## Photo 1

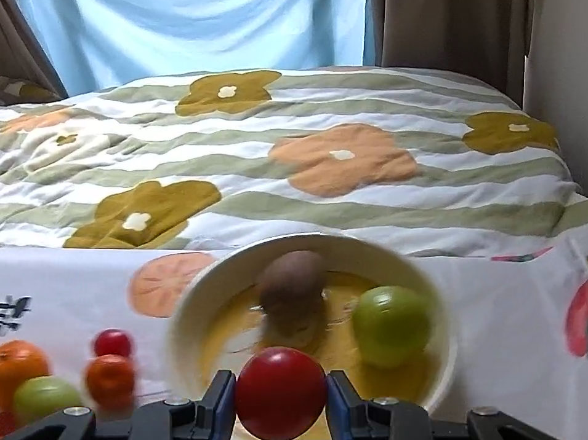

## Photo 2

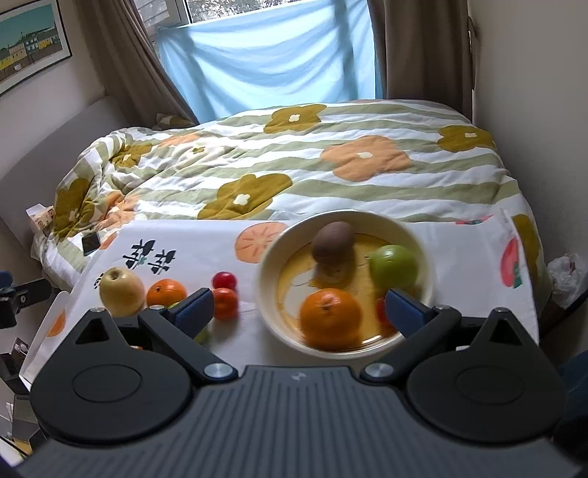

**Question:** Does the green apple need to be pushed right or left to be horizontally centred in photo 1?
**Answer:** left

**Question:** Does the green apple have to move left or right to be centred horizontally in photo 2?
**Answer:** left

